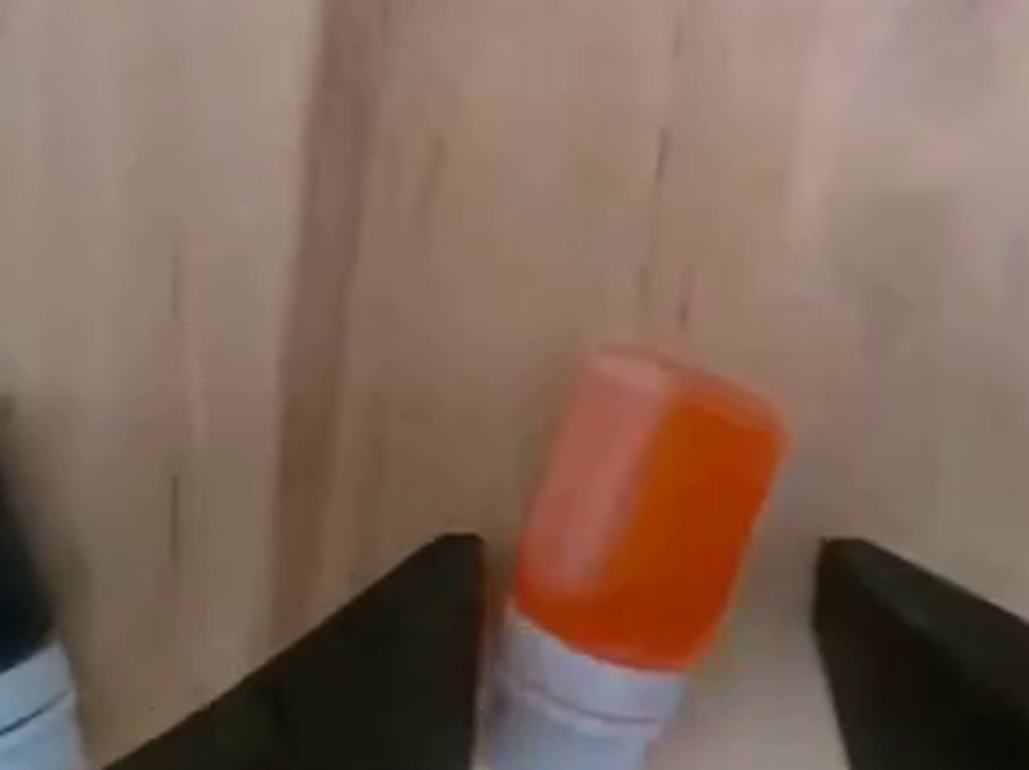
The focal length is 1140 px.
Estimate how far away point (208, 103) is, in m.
0.104
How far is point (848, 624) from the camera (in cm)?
9.7
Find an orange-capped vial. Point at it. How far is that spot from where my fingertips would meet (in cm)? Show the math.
Where the fingertips would meet: pixel (660, 597), depth ≈ 11.0 cm
Orange-capped vial: pixel (652, 495), depth ≈ 9.5 cm
Forward = object depth − fingertip depth = 9.5 − 11.0 = -1.5 cm
Right of the fingertips ≈ -0.2 cm
Down from the fingertips ≈ -1.1 cm
Total distance = √(forward² + right² + down²) = √((-1.5)² + (-0.2)² + (-1.1)²) = 1.9 cm
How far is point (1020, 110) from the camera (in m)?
0.102
